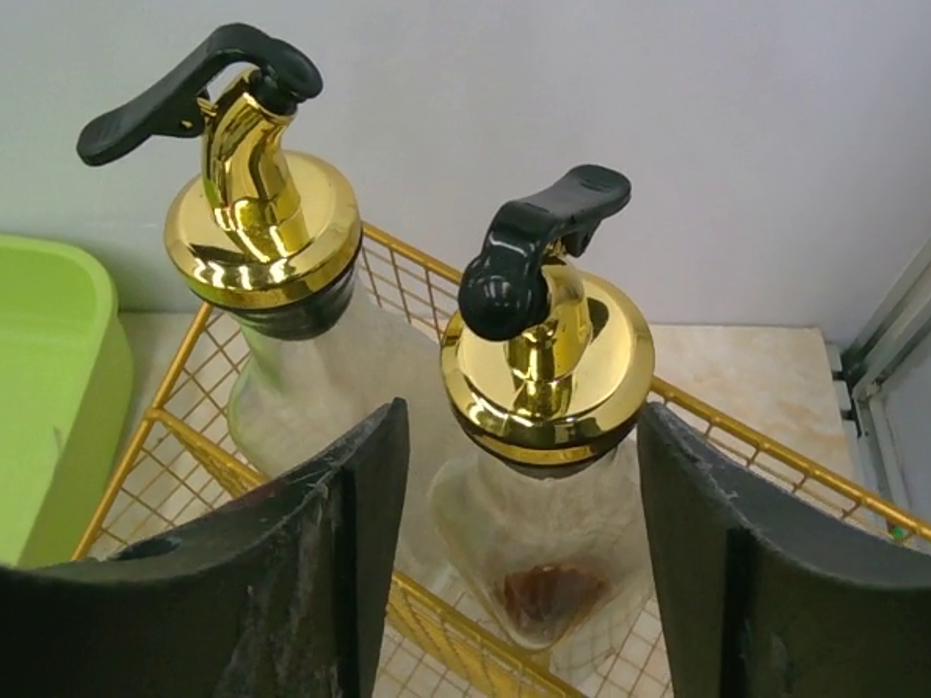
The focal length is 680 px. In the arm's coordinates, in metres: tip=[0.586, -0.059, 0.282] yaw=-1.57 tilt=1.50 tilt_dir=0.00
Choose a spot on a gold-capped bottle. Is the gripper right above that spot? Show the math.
Gold-capped bottle: at (547, 356)
Going straight down, the gripper lands at: (523, 419)
Offset right in the picture ≈ 0.004 m
Offset up in the picture ≈ -0.005 m, after correcting for the viewing angle (in raw pixels, the point is above the landing spot)
Picture right, in the arm's axes = (cos(yaw), sin(yaw)) = (cos(-1.57), sin(-1.57)) = (0.001, -1.000)
Picture up, in the arm's axes = (-sin(yaw), cos(yaw)) = (1.000, 0.001)
Move = offset right * picture right + offset up * picture up = 0.004 * (0.001, -1.000) + (-0.005) * (1.000, 0.001) = (-0.005, -0.004) m
Goal = tip + move = (0.586, -0.059) + (-0.005, -0.004) = (0.581, -0.063) m
Distance to move = sqrt((-0.005)^2 + (-0.004)^2) = 0.006 m
Lined up (within 0.02 m)? 0.006 < 0.02, so yes
